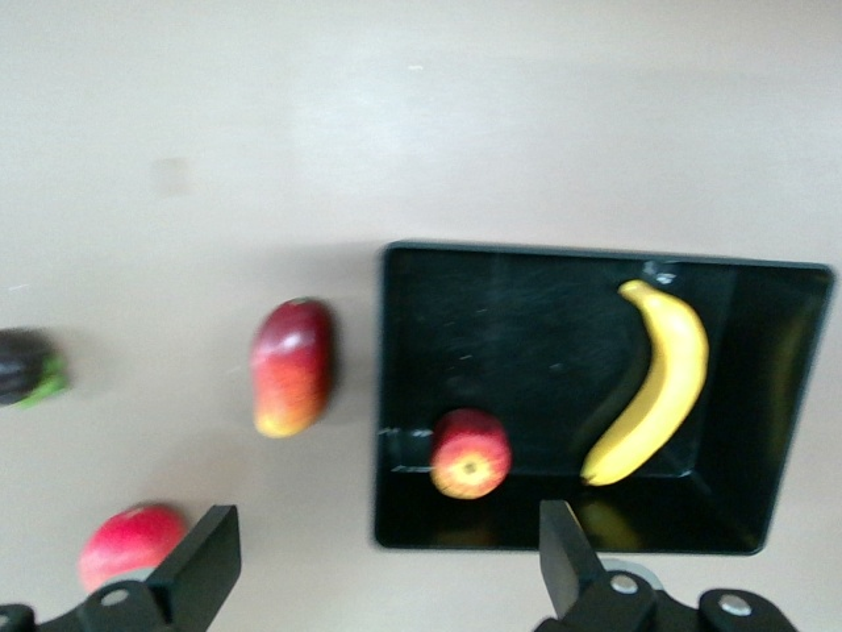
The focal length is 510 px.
For the fingertips to be even with the banana at pixel x=650, y=382, the arm must advance 12.0 inches.
For the fingertips to be even with the mango at pixel x=291, y=366, the arm must advance 9.3 inches.
For the fingertips to be even with the apple at pixel x=470, y=454, the arm must advance 10.0 inches.
For the fingertips to be even with the box at pixel x=395, y=395, the arm must advance 12.0 inches.
For the TCP to aim directly at the mango at pixel x=291, y=366, the required in-plane correction is 3.7 inches left and 0.3 inches up.
The apple at pixel x=470, y=454 is positioned to the gripper's right.
